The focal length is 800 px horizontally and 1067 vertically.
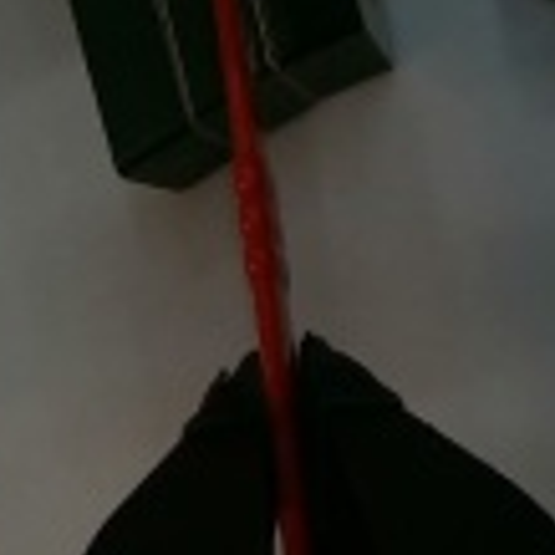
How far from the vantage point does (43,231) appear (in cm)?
24.5

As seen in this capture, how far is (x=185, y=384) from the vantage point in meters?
0.231

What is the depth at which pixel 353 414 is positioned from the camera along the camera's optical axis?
110mm

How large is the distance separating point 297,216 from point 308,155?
1.3 centimetres

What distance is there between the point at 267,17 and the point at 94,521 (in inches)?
5.07

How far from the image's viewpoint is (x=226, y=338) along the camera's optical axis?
226 millimetres

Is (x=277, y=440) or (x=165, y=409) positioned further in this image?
(x=165, y=409)

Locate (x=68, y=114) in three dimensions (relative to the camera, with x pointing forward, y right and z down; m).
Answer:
(0.242, -0.064, -0.037)

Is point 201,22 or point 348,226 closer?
point 201,22

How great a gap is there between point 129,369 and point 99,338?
12 mm

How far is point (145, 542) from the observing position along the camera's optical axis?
83 millimetres

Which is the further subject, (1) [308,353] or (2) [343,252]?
(2) [343,252]

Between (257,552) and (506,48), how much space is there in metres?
0.149

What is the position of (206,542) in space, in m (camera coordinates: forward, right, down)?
(0.083, -0.008, 0.021)

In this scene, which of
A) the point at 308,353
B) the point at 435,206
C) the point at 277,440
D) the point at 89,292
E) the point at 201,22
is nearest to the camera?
the point at 277,440

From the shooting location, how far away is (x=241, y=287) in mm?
225

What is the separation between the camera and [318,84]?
0.656 feet

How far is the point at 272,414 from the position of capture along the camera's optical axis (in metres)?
0.113

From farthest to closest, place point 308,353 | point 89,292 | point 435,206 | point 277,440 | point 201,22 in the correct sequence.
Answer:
point 89,292, point 435,206, point 201,22, point 308,353, point 277,440

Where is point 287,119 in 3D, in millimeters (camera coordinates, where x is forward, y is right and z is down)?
(218, 3, -32)

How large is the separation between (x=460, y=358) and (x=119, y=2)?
0.354 feet

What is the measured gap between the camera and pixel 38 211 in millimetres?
246

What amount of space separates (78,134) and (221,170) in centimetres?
4.8
